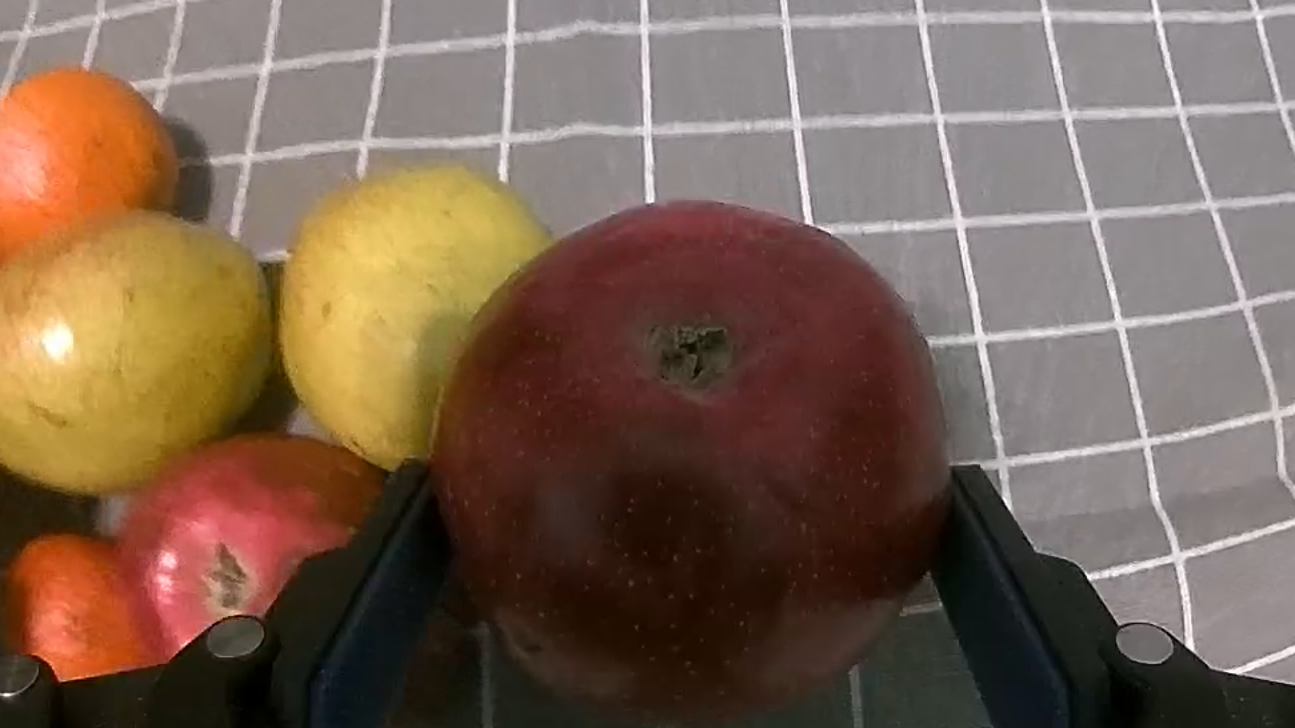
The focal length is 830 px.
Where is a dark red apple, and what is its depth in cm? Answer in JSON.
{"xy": [692, 460], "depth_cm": 8.2}
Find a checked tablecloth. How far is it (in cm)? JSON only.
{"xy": [1126, 207], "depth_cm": 20.9}
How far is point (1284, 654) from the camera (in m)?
0.145
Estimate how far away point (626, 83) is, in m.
0.226
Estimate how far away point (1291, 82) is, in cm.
21.2
